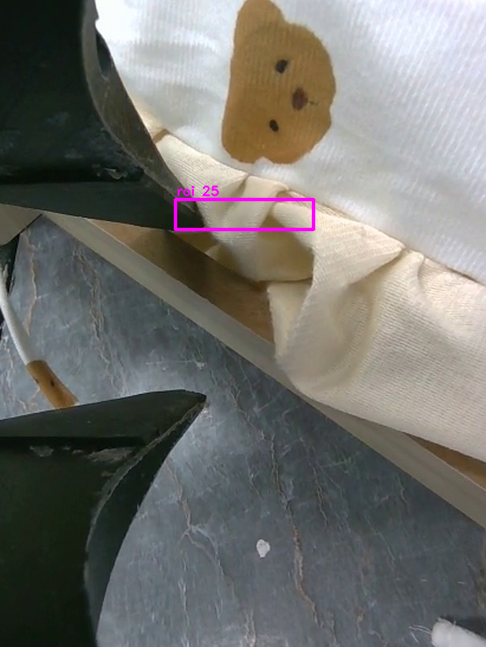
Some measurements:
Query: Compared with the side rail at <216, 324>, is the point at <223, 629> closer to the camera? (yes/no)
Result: No.
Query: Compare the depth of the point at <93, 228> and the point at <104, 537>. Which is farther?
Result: The point at <93, 228>.
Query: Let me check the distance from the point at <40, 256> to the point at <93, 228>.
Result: Around 17.0 centimeters.
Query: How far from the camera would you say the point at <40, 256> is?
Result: Around 30.9 centimeters.
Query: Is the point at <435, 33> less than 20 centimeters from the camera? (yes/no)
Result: Yes.
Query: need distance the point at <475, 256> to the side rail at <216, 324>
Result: Around 7.6 centimeters.
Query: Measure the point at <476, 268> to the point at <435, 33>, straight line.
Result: Around 4.9 centimeters.
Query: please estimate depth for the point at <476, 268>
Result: Around 10.4 centimeters.
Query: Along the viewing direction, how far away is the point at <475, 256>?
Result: Around 10.3 centimeters.
